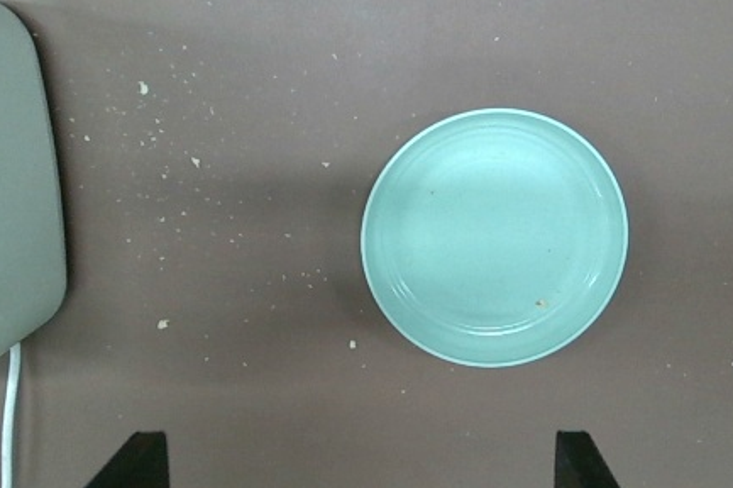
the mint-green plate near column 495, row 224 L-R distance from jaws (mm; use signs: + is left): -78
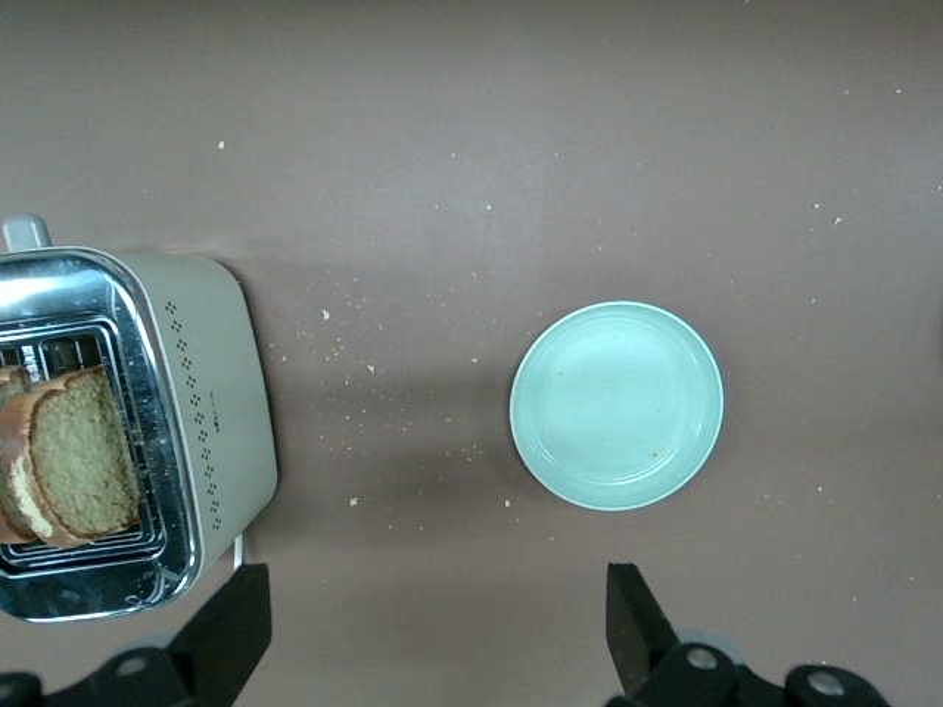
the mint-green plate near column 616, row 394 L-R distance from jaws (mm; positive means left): -143
